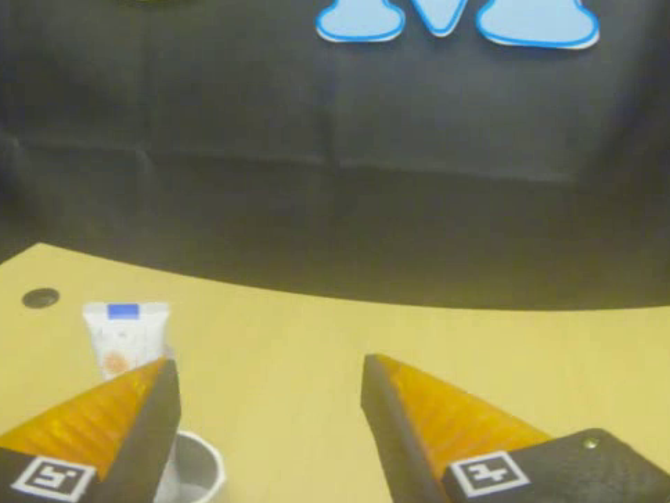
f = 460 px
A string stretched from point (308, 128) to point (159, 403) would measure 507mm.
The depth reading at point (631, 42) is 398mm.
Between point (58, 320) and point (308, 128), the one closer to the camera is point (58, 320).
